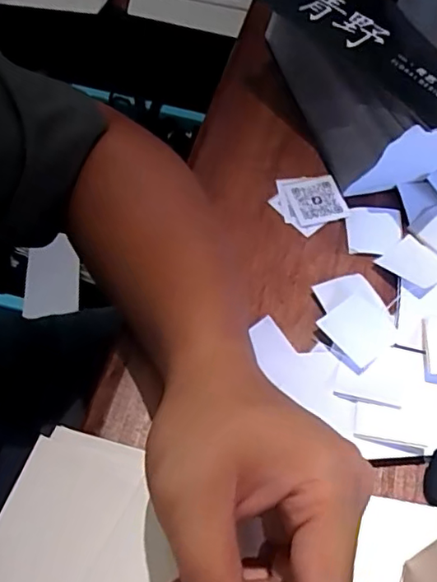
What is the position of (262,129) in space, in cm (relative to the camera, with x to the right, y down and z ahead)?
(3.9, -14.6, 49.8)

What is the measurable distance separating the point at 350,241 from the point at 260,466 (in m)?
0.261

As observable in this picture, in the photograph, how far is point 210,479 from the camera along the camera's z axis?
221 millimetres

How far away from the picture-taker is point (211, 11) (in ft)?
3.130

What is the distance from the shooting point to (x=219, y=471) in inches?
8.77

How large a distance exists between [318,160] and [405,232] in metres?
0.096

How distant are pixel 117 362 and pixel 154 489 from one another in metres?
0.164

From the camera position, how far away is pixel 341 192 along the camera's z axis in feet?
1.503

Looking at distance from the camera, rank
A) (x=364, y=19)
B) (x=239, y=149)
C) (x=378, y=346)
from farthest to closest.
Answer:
(x=239, y=149), (x=364, y=19), (x=378, y=346)

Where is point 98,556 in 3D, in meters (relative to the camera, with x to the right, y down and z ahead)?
(-0.059, 0.130, 0.292)

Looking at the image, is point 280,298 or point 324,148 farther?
point 324,148

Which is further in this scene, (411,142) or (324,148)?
(324,148)

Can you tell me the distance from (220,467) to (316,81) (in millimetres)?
366

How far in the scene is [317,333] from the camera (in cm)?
39.4

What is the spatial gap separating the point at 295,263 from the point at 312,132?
135mm

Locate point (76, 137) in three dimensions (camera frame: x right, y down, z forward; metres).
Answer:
(-0.099, -0.107, 0.388)

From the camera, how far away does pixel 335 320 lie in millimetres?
393

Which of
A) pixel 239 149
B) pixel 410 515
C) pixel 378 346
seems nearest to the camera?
pixel 410 515

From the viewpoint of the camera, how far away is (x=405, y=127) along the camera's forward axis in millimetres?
394

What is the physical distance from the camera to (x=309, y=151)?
483mm

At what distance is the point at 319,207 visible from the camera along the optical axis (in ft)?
1.494

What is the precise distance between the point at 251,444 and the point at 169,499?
3.7 centimetres
